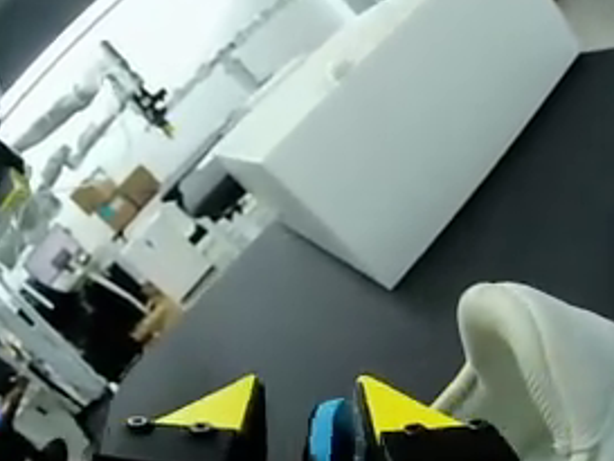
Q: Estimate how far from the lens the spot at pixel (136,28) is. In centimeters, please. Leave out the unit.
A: 414.3
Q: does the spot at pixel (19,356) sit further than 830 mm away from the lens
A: Yes.
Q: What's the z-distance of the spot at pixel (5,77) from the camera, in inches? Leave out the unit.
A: 152.9
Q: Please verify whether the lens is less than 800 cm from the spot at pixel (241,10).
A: Yes.
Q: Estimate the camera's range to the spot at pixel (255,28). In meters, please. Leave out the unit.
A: 3.964
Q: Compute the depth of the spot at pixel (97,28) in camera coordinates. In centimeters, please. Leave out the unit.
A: 405.8
